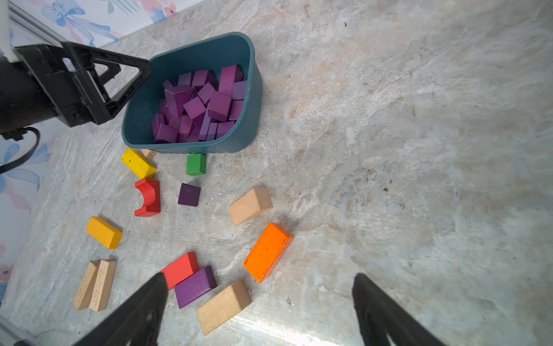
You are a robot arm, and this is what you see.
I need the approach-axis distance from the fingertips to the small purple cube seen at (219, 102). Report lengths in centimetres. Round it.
25 centimetres.
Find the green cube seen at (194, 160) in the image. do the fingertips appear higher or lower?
Lower.
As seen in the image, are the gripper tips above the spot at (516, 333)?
Yes.
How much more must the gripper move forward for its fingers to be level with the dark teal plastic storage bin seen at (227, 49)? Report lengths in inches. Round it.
11 inches.
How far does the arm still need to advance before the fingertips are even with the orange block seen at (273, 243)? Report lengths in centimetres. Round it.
12 centimetres.
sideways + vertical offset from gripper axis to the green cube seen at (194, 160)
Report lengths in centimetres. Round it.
Left by 12 centimetres, down by 5 centimetres.
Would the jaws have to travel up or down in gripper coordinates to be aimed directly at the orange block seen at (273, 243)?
Down.
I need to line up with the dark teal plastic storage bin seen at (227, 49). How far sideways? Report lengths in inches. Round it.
Left by 2 inches.
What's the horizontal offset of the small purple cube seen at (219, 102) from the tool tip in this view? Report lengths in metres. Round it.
Left by 0.07 metres.
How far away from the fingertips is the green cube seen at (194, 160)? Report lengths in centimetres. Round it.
28 centimetres.
